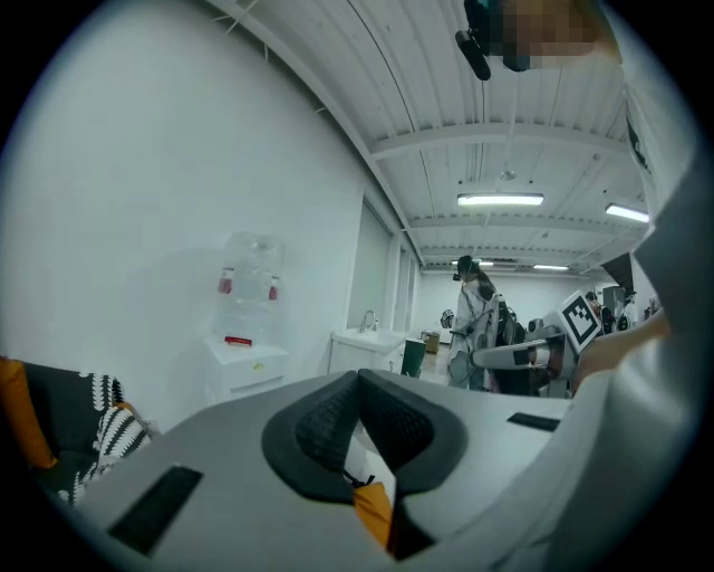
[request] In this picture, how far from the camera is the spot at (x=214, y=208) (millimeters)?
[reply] The depth is 623 millimeters.
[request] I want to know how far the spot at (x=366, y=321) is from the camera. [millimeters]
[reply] Estimated at 1867 millimeters.
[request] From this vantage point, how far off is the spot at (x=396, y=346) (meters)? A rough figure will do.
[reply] The camera is 1.57 meters from the spot at (x=396, y=346).
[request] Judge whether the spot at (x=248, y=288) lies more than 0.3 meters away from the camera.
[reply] yes
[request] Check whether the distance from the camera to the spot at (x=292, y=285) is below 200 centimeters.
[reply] yes
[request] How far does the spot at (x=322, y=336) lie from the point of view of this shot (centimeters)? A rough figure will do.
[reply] Maybe 135 centimeters.
